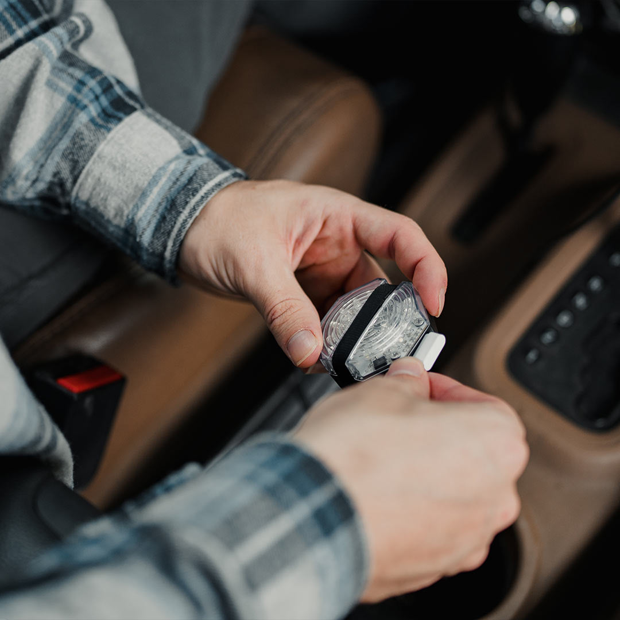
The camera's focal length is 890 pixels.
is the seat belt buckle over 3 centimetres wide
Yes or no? Yes.
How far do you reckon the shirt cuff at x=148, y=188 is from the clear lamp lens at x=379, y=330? About 17.8 centimetres.
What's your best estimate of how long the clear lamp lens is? About 5.8 centimetres.
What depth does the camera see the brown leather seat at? About 62.0 centimetres.
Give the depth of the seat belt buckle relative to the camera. About 55.1 centimetres.
